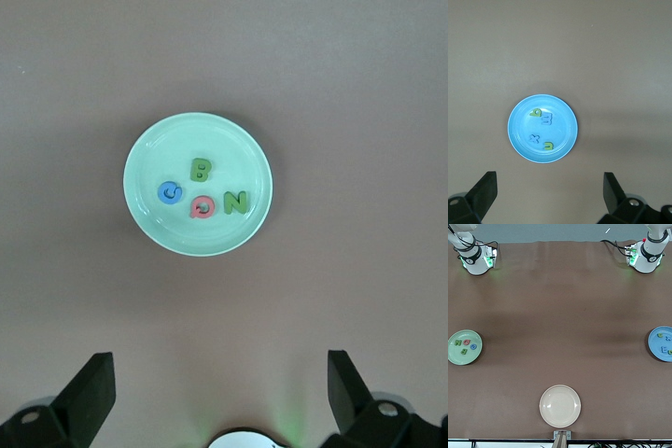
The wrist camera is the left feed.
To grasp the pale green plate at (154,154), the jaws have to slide left.
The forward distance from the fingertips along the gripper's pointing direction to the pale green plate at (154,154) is 34 centimetres.
